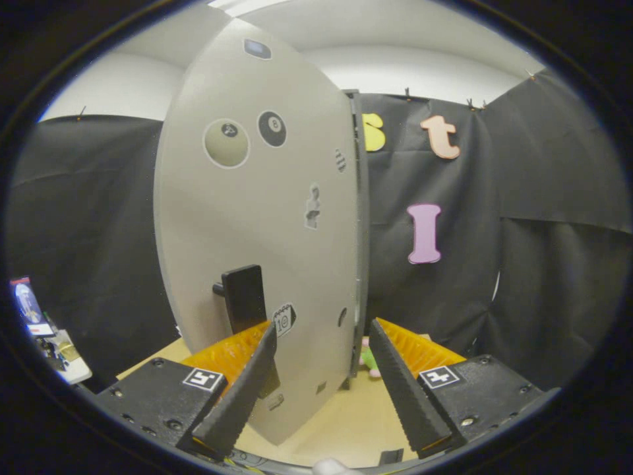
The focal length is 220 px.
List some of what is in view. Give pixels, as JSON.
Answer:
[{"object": "grey shoe cabinet door", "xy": [256, 218]}, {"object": "light wooden floor", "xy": [343, 422]}]

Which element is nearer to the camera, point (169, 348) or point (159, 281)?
point (169, 348)

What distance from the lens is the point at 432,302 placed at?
3.101 feet

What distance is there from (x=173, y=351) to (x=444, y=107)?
75.62 inches

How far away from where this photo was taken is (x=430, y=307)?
3.119ft

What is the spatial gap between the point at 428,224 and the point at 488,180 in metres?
0.46

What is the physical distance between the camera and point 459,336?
0.93m

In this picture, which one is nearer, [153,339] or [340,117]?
[340,117]

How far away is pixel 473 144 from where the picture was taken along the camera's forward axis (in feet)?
2.63

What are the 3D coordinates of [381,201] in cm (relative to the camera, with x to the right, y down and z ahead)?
(29.6, -19.0, 94.5)

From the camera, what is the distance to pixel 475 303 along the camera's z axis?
34.92 inches

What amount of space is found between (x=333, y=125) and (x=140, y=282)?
1.22 meters

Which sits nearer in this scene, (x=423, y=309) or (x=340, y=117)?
(x=340, y=117)

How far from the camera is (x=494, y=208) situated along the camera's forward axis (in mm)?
815

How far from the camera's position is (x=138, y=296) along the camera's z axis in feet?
2.72

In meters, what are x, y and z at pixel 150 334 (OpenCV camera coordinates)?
(-0.958, 0.623, 0.843)

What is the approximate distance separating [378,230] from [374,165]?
13.83 inches

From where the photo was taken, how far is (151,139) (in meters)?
0.84
